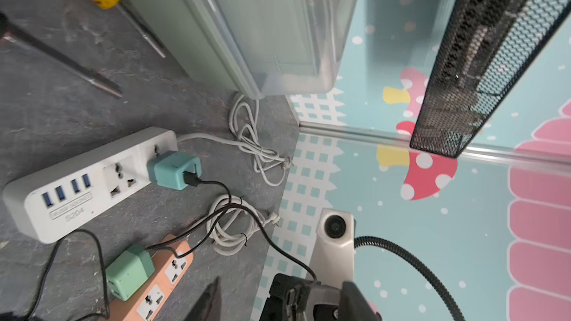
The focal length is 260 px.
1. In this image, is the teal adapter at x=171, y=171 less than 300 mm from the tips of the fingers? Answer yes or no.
Yes.
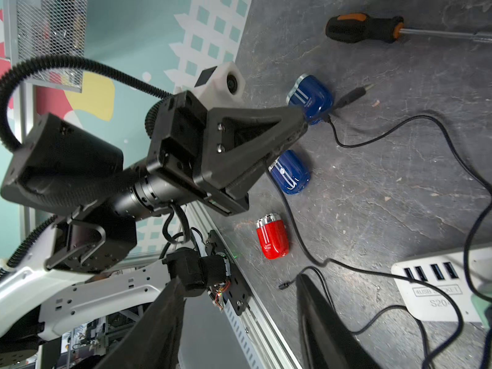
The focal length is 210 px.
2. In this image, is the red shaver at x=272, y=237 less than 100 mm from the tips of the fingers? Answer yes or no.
No.
